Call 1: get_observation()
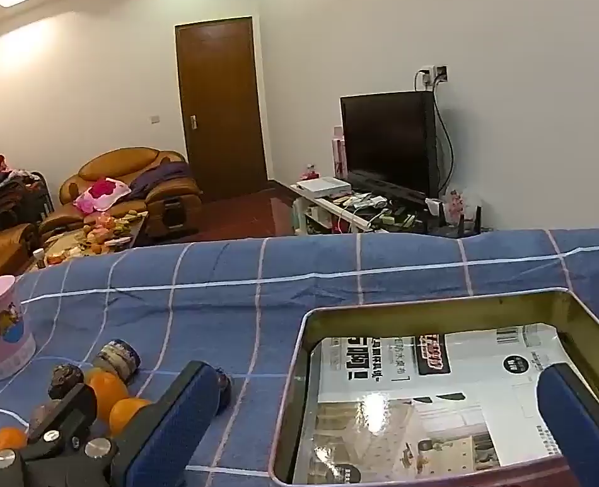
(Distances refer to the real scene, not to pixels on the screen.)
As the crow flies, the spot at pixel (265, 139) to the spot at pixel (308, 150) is 1.35 m.
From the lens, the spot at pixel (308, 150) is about 3.25 m away.
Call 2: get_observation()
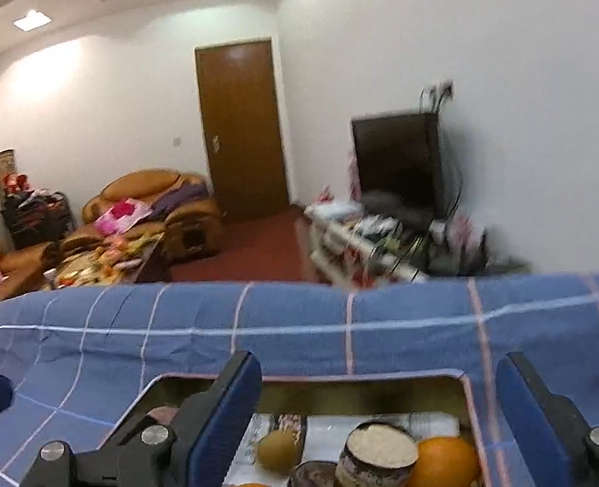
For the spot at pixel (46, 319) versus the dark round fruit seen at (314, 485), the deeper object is the spot at pixel (46, 319).
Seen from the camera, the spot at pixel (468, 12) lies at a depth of 1.18 m.
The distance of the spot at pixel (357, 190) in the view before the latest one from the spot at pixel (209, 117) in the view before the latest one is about 2.71 m.
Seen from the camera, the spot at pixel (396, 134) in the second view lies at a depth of 1.62 m.
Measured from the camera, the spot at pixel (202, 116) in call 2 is 4.12 m away.
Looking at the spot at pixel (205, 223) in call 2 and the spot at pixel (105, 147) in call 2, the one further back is the spot at pixel (105, 147) in call 2.
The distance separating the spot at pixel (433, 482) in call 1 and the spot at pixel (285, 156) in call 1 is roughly 3.88 m.
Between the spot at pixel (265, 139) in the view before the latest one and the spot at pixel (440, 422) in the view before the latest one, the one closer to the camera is the spot at pixel (440, 422) in the view before the latest one.
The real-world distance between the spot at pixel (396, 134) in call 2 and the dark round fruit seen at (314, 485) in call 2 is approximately 1.63 m.
